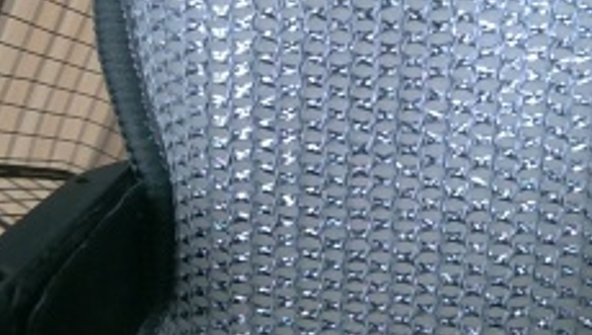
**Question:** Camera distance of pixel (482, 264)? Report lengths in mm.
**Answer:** 77 millimeters

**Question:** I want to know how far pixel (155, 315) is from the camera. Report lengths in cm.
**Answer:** 8.7 centimeters

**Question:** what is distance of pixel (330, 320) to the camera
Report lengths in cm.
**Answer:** 8.1 centimeters

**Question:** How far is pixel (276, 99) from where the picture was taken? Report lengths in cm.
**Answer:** 7.6 centimeters

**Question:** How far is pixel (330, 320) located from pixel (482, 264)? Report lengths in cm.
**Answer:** 2.3 centimeters

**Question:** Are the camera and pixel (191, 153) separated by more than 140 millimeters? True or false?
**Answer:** false

